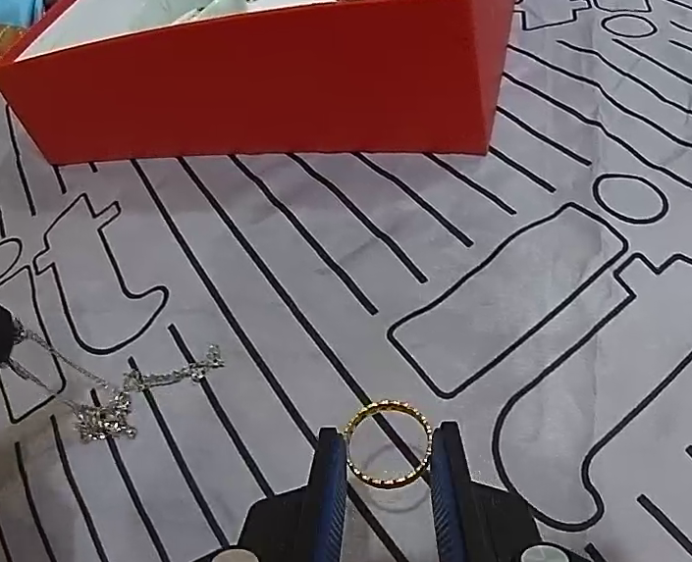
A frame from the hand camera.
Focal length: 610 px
the surface at column 510, row 560 vs the surface at column 45, row 304, which is further away
Format: JSON
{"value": "surface at column 45, row 304"}
Let me know the depth of the surface at column 612, row 134. (Unit: centimetres) Round it. Format: JSON
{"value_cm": 20}
The surface at column 74, row 83 is how far from the camera? (Unit: centimetres) Round it. Format: JSON
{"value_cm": 24}
What's the depth to the surface at column 68, row 311? (Unit: centimetres) Round it. Format: JSON
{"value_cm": 22}
Checking: how far is the surface at column 322, row 63 from my camera right now? (Unit: centimetres) Round it. Format: JSON
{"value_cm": 20}
please estimate depth for the surface at column 26, row 316
(Unit: centimetres) Round it. Format: JSON
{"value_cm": 23}
